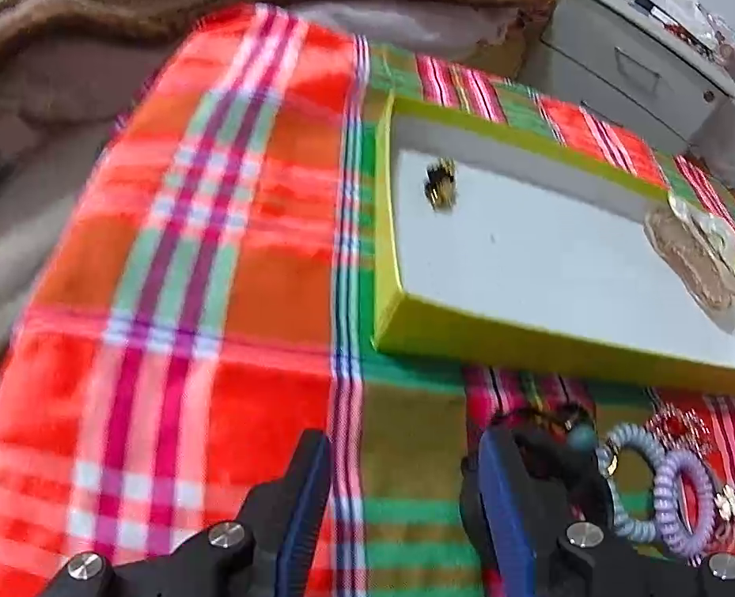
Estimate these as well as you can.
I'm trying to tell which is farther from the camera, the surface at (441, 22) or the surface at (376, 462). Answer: the surface at (441, 22)
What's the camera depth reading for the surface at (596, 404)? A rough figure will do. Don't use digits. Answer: twenty centimetres
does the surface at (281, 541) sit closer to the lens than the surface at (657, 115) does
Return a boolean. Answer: true
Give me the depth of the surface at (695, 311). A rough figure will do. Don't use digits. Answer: twenty-seven centimetres
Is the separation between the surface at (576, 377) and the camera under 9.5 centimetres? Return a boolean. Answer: false
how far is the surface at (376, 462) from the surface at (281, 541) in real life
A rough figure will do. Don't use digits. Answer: eight centimetres
